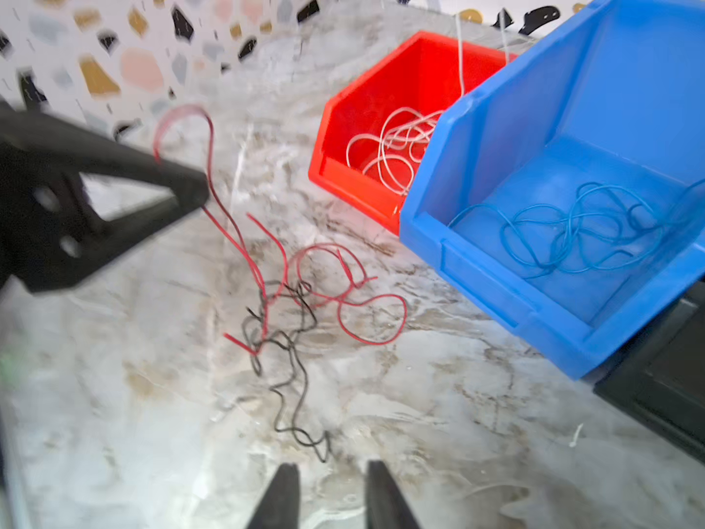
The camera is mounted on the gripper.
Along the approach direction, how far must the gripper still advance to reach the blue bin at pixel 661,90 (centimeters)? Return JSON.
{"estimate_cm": 24.5}
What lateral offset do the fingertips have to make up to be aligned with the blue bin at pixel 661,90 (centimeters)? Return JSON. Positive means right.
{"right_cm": 26.4}
